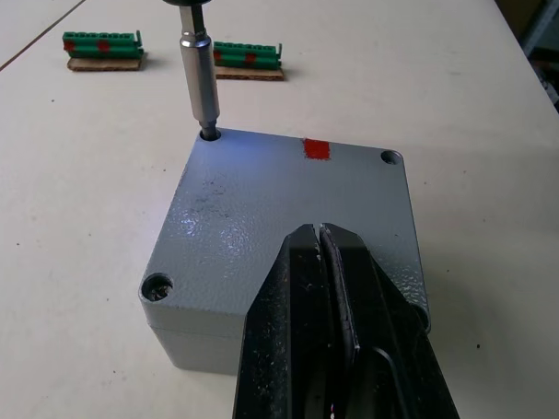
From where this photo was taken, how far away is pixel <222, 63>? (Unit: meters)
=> 0.24m from the camera.
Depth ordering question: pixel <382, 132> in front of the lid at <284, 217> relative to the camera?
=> No.
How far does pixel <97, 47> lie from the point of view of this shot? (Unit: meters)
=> Pixel <97, 47> sits about 0.23m away.
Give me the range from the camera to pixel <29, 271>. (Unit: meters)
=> About 0.15m from the camera.
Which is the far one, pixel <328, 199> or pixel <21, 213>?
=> Pixel <21, 213> lies farther out.
